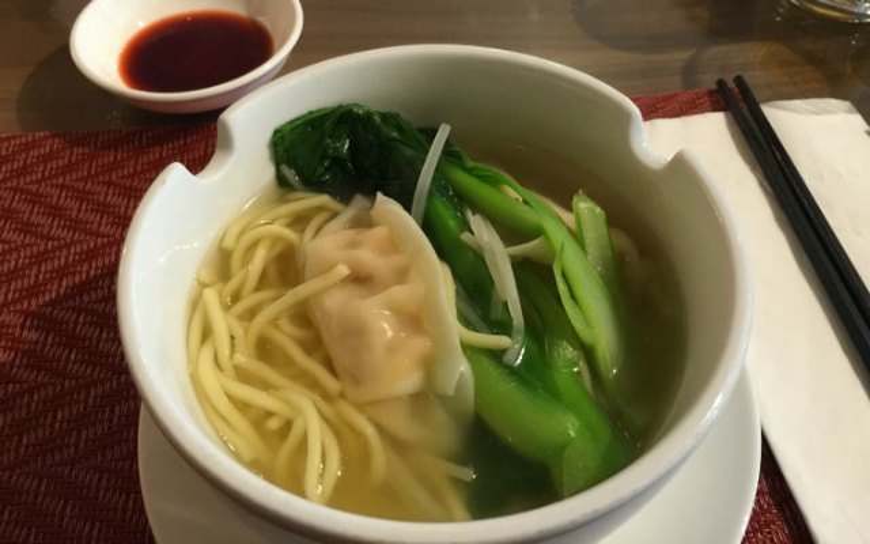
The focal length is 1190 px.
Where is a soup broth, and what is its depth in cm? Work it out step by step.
Location: (347, 425)
Edge pixels: (200, 392), (681, 343)
Size in the image = √((681 − 200)² + (392 − 343)²) = 483 px
Actual size ≈ 12.0 cm
Distance = focal length × actual size ÷ size in the image = 1190 × 12.0 ÷ 483 = 29.6 cm
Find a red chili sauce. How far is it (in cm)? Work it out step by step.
Location: (193, 51)
Edge pixels: (120, 65), (271, 37)
Size in the image = √((271 − 120)² + (65 − 37)²) = 154 px
Actual size ≈ 5.6 cm
Distance = focal length × actual size ÷ size in the image = 1190 × 5.6 ÷ 154 = 43.3 cm
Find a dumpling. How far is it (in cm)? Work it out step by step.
Location: (388, 312)
Edge pixels: (350, 208), (426, 412)
Size in the image = √((426 − 350)² + (412 − 208)²) = 218 px
Actual size ≈ 5.6 cm
Distance = focal length × actual size ÷ size in the image = 1190 × 5.6 ÷ 218 = 30.6 cm
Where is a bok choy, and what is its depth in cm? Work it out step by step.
Location: (552, 306)
Edge pixels: (345, 105), (634, 453)
Size in the image = √((634 − 345)² + (453 − 105)²) = 452 px
Actual size ≈ 11.8 cm
Distance = focal length × actual size ÷ size in the image = 1190 × 11.8 ÷ 452 = 31.1 cm
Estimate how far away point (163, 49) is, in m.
0.43
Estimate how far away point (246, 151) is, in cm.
31.3
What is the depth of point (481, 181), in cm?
33.0
